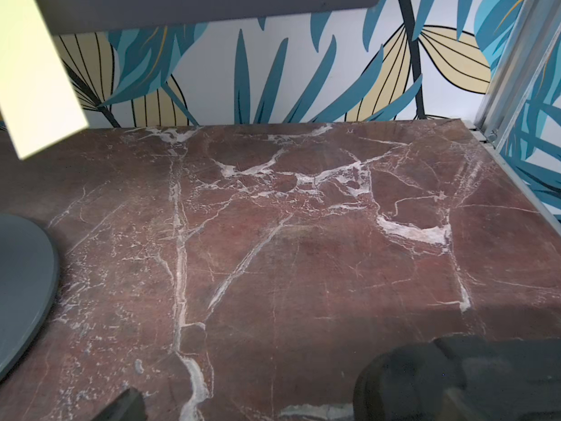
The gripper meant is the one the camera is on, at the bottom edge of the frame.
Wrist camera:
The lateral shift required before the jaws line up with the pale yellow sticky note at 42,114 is 6.7 cm to the left.
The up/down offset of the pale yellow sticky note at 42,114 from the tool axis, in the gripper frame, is 7.7 cm up.
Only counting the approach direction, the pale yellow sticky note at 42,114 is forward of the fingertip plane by 2.3 cm.
